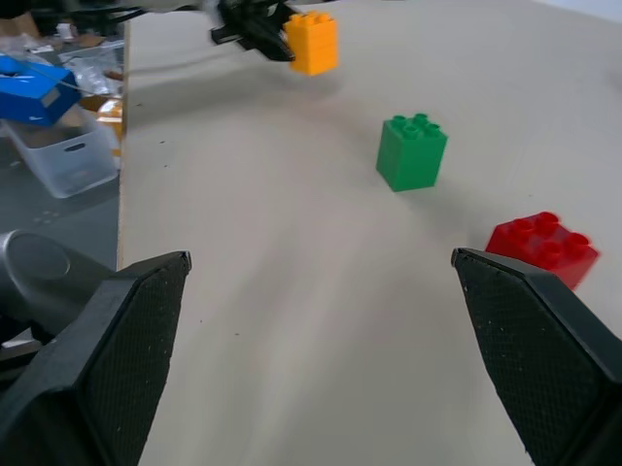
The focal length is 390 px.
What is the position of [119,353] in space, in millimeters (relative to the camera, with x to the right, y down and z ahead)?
(-31, 20, 63)

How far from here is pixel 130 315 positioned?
0.067 m

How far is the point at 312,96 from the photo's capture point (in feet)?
1.183

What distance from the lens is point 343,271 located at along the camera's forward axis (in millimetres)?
205

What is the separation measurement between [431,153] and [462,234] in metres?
0.055

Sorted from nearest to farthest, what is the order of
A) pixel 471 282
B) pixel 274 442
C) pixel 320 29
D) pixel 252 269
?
1. pixel 471 282
2. pixel 274 442
3. pixel 252 269
4. pixel 320 29

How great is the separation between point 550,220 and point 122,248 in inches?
8.67

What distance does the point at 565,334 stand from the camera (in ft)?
0.203

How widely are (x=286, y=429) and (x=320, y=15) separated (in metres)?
0.307

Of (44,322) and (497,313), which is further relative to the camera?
(44,322)

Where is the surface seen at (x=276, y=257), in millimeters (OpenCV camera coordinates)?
(-16, 14, 211)

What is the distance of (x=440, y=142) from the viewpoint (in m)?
0.239

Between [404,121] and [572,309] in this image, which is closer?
[572,309]

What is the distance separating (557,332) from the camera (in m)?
0.063

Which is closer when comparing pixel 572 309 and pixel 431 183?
pixel 572 309

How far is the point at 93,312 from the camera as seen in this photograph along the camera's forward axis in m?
0.065

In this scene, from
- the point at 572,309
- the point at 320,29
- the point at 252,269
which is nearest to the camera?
the point at 572,309

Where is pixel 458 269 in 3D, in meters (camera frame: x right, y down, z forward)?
(0.042, 0.010, 0.105)

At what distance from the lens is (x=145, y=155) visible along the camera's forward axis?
29.1cm

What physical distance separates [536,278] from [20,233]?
42.4 centimetres

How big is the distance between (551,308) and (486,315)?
0.072 ft

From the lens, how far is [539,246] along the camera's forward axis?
0.163m

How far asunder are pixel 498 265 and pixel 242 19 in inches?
12.59
